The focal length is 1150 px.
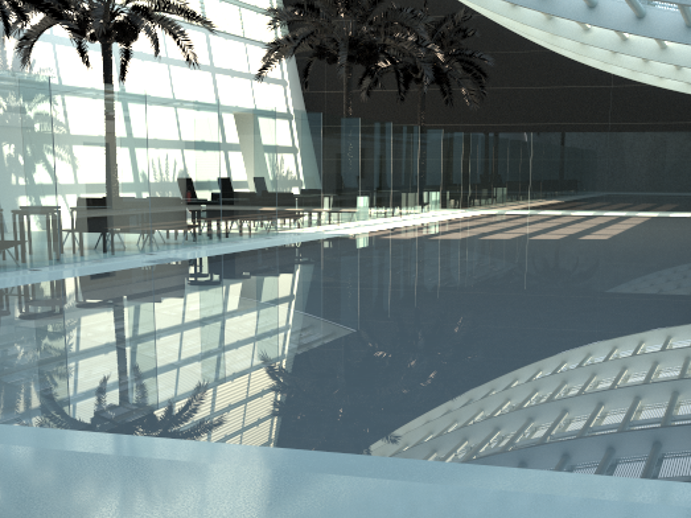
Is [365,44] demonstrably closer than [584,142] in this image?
Yes

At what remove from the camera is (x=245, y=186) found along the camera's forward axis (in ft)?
78.1

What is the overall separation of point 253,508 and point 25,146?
12852mm

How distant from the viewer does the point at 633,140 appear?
4070cm

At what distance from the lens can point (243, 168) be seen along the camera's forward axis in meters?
23.7

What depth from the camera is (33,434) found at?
246 inches

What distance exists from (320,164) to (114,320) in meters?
17.0

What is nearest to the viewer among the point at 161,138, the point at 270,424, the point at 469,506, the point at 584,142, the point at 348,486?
the point at 469,506

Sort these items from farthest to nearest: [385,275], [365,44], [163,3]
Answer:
[365,44], [163,3], [385,275]

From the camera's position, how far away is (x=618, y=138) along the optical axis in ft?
134

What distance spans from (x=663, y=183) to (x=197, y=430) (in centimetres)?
3612

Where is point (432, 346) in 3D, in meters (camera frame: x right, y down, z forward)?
(0.72, 0.73, 9.63)

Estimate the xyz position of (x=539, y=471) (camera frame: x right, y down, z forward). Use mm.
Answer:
(946, 1019, 5523)

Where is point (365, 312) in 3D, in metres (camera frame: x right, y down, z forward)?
(0.20, 0.55, 12.01)

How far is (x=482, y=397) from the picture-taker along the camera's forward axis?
7.43 meters

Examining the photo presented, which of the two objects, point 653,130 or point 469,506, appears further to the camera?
point 653,130

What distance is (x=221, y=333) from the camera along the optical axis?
10.4 metres

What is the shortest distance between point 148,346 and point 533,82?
115 feet

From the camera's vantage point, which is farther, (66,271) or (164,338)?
(66,271)

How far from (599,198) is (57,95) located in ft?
88.8

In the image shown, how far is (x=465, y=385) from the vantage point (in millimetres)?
7860

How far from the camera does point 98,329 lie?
1061 cm

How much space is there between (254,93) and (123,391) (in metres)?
34.4
